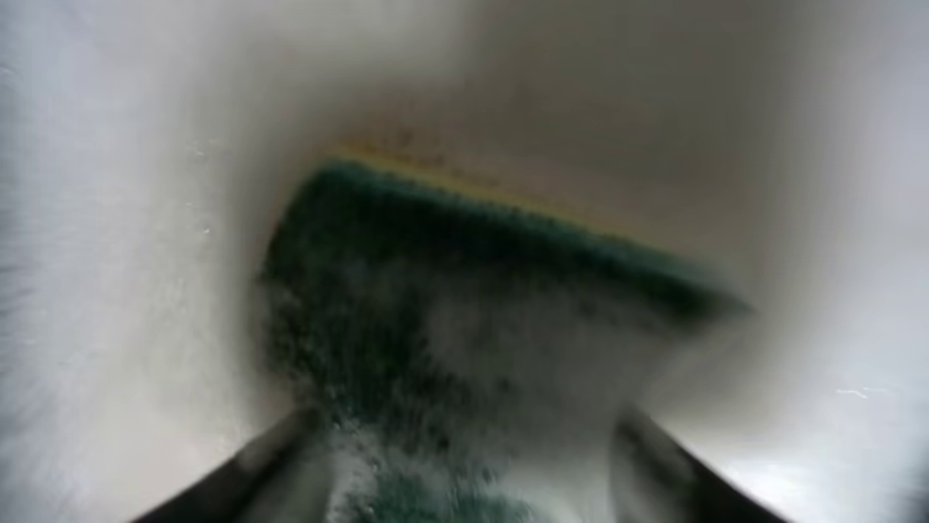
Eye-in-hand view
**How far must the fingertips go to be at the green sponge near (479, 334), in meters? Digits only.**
0.024

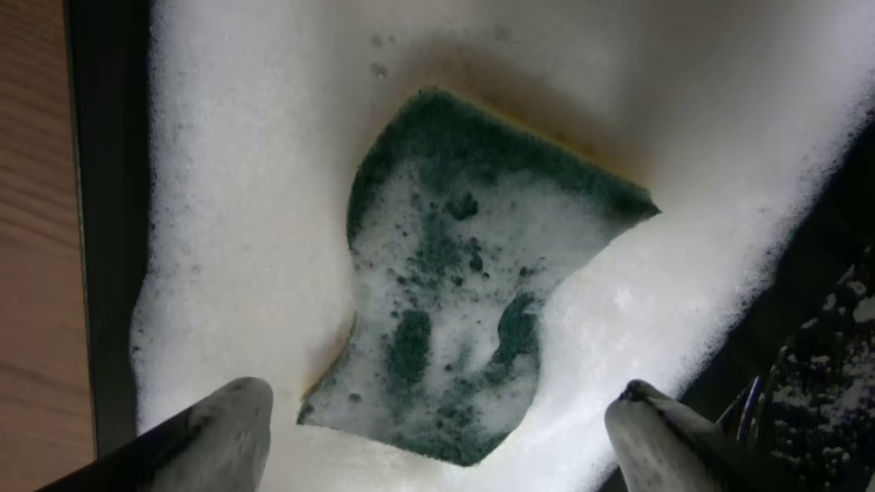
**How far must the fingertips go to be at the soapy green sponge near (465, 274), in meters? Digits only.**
0.042

